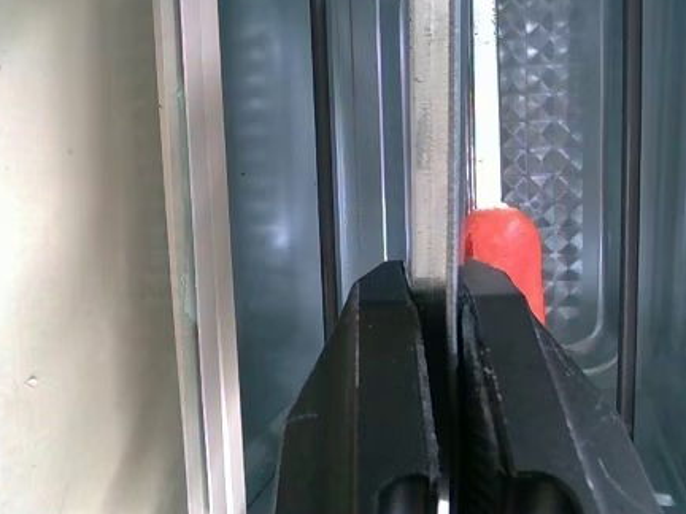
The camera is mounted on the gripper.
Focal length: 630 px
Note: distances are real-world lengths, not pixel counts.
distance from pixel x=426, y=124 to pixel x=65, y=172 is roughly 0.178 m
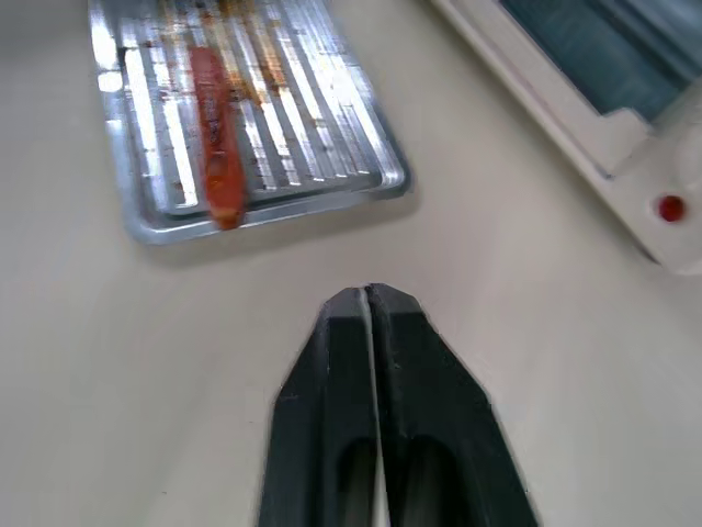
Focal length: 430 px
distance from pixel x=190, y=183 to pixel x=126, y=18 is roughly 0.119 m
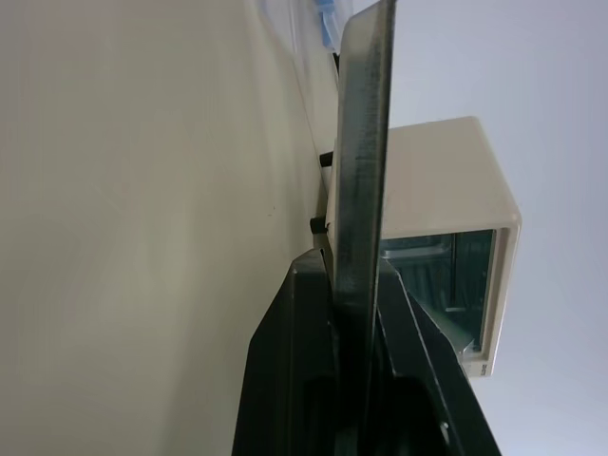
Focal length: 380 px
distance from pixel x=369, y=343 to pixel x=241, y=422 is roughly 0.023 m
